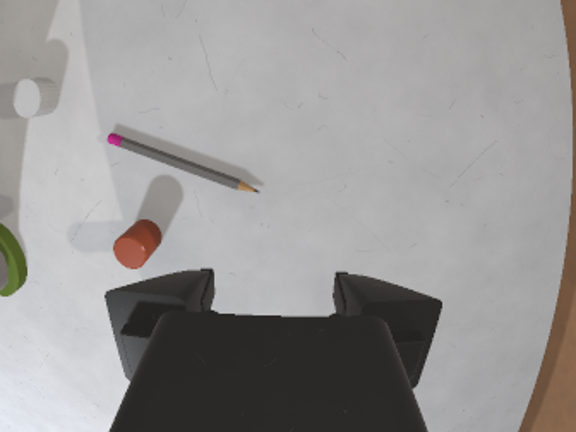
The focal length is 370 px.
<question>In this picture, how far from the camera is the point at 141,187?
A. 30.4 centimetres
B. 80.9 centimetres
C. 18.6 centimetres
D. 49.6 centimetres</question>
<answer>A</answer>
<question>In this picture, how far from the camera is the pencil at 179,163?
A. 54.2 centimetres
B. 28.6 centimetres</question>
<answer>B</answer>
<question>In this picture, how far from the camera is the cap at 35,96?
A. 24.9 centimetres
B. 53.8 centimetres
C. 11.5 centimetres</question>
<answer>A</answer>
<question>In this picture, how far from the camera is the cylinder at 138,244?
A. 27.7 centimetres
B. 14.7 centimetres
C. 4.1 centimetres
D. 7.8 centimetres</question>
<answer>A</answer>
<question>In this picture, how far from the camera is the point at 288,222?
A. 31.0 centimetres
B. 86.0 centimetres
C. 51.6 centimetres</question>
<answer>A</answer>
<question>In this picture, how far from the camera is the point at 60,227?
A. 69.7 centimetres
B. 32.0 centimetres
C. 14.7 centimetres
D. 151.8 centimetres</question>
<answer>B</answer>
